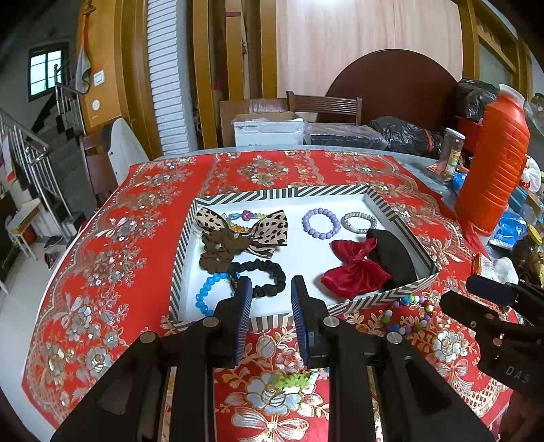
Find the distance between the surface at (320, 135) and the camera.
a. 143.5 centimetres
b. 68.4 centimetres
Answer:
b. 68.4 centimetres
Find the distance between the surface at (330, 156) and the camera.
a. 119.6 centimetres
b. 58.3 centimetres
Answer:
b. 58.3 centimetres
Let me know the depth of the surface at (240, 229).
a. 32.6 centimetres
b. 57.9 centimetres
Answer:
a. 32.6 centimetres
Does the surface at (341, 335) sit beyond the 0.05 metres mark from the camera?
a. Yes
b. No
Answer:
a. Yes
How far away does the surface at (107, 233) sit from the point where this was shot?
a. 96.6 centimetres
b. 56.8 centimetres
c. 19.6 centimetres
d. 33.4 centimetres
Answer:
d. 33.4 centimetres
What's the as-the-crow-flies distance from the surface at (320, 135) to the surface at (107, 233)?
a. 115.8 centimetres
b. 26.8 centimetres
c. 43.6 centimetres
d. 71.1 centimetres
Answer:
d. 71.1 centimetres
